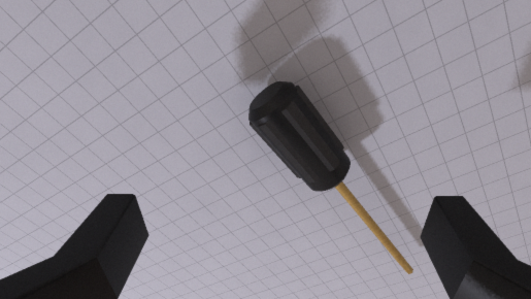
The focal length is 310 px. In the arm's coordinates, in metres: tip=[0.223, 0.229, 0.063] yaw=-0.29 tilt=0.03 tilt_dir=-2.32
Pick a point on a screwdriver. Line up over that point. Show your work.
Screwdriver: at (308, 147)
Where the gripper would land: (285, 163)
Error right in the image: about 0.009 m
Error up in the image: about 0.012 m
Image right, in the arm's axes = (cos(yaw), sin(yaw)) = (cos(-0.29), sin(-0.29)) = (0.958, -0.286)
Image up, in the arm's axes = (-sin(yaw), cos(yaw)) = (0.286, 0.958)
Move = error right * image right + error up * image up = 0.009 * (0.958, -0.286) + 0.012 * (0.286, 0.958) = (0.012, 0.009) m
Target = tip + move = (0.223, 0.229) + (0.012, 0.009) = (0.235, 0.238) m
Length of the move = sqrt(0.012^2 + 0.009^2) = 0.015 m
Already lined up (within 0.02 m)? 0.015 < 0.02, so yes
